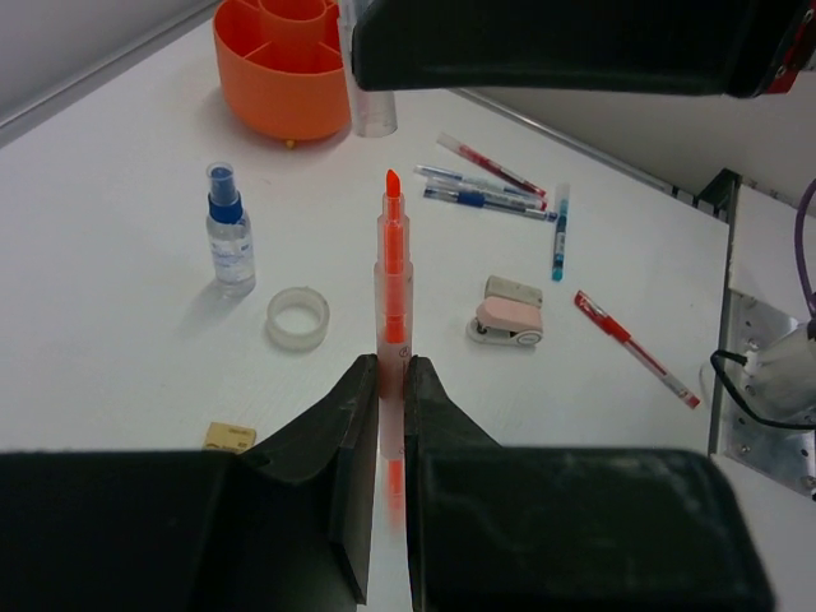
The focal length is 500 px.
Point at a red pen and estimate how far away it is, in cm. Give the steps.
Position in the image: (588, 306)
Endpoints: (576, 296), (698, 404)
Size in the image = √((698 − 576)² + (404 − 296)²) = 163 px
True size ≈ 14.7 cm
Depth = focal length × true size ÷ size in the image = 500 × 14.7 ÷ 163 = 45.1 cm
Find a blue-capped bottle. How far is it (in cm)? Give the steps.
Position in the image: (227, 219)
Endpoints: (209, 233), (249, 225)
Size in the image = √((249 − 209)² + (233 − 225)²) = 41 px
True size ≈ 2.9 cm
Depth = focal length × true size ÷ size in the image = 500 × 2.9 ÷ 41 = 35.4 cm
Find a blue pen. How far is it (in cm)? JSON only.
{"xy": [562, 194], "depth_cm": 57.0}
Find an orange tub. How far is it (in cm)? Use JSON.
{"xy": [276, 45], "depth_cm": 46.4}
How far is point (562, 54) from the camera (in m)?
0.101
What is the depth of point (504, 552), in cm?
3.1
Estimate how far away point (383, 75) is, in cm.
9.6
